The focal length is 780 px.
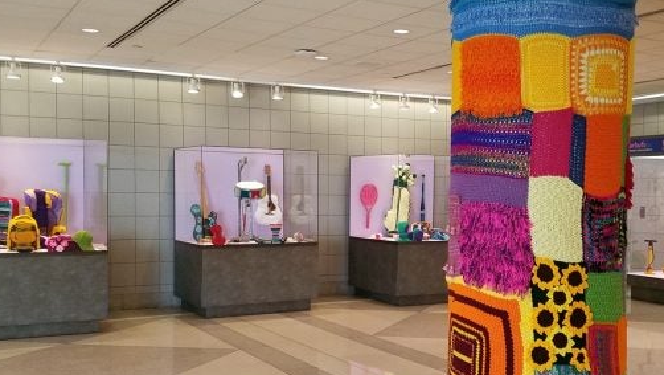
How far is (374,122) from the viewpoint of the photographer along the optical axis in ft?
39.3

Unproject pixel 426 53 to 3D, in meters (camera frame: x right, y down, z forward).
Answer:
(1.02, -1.44, 8.36)

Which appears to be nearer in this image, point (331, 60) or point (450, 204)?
point (450, 204)

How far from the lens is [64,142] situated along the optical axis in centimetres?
972

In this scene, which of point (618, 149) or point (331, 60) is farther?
point (331, 60)

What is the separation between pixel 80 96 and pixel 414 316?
497 cm

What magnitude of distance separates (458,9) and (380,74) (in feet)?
17.1

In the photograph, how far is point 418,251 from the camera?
10516 mm

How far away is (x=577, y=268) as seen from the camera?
4312 millimetres

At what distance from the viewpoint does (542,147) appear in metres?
4.30

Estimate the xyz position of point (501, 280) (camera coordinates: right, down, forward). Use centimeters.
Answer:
(98, 53, 441)

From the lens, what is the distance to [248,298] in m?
9.62

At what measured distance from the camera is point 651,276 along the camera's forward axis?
34.7ft

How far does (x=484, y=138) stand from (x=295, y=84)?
6.72 m

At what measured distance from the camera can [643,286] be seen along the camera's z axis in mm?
10689

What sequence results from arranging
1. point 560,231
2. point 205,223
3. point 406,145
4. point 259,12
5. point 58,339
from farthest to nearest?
point 406,145, point 205,223, point 58,339, point 259,12, point 560,231

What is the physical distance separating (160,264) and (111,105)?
2136 millimetres

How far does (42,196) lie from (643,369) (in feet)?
22.0

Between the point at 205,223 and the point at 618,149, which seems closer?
the point at 618,149

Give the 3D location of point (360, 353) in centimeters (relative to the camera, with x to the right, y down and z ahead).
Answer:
(28, 159, 746)

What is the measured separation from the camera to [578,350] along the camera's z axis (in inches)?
170

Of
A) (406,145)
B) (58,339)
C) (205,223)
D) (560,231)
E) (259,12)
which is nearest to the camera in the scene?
(560,231)

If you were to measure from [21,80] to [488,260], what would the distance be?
7219 mm
